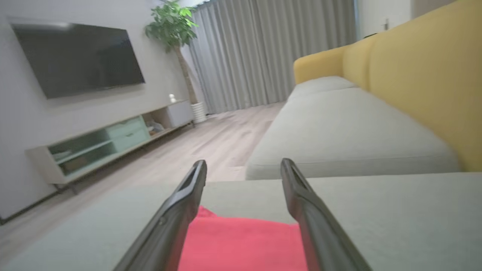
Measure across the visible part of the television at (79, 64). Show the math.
Physical span ≈ 72.2 cm
Edge pixels: (73, 23), (84, 93)
Span in pixels = √((84 - 73)² + (93 - 23)²) = 71 px
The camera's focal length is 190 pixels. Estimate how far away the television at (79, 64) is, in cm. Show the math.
Distance from the camera = focal length · physical span / span in pixels = 190 · 72.2 / 71 = 193.2 cm
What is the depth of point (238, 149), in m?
1.656
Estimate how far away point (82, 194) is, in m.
1.562
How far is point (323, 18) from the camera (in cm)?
269.5
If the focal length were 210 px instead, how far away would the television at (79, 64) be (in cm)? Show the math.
Distance from the camera = focal length · physical span / span in pixels = 210 · 72.2 / 71 = 213.5 cm
